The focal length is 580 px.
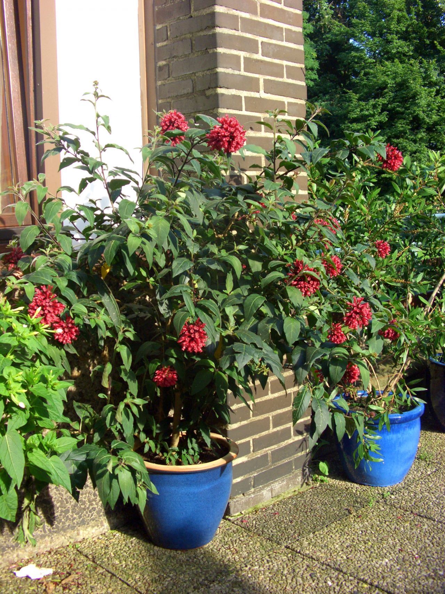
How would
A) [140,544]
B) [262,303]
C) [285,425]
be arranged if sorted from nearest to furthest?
[262,303], [140,544], [285,425]

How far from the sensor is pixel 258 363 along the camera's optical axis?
2449 mm

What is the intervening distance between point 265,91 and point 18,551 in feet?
8.24

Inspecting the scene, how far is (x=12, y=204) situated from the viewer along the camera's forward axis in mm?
2816

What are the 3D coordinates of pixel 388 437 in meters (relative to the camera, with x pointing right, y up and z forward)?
(0.94, -0.80, 3.31)

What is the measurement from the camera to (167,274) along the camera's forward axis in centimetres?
267

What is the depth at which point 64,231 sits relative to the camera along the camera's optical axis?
2445mm

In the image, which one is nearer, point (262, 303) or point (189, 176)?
point (262, 303)

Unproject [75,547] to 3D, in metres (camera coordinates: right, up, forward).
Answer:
(-0.66, -1.13, 2.63)

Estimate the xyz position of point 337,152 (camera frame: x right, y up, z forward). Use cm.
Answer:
(48, 60, 243)

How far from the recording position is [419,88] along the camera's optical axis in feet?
50.1

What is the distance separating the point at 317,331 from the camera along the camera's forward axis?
2332 millimetres

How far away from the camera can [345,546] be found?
8.86 feet

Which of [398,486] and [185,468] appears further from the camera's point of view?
[398,486]

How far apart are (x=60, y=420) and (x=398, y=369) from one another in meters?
2.87

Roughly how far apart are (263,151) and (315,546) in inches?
70.5

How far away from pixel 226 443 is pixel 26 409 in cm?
119

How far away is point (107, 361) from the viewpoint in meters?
2.58

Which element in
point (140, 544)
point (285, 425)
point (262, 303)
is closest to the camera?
point (262, 303)

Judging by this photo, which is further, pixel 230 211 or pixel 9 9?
pixel 9 9

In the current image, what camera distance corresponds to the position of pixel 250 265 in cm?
230

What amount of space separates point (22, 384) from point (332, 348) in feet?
3.68

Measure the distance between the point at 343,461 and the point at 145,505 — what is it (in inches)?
57.2
